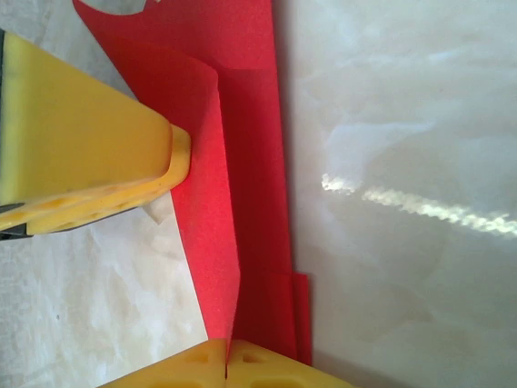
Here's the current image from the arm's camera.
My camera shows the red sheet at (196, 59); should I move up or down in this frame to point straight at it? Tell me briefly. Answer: The answer is up.
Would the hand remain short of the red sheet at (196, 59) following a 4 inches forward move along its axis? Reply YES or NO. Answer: NO.
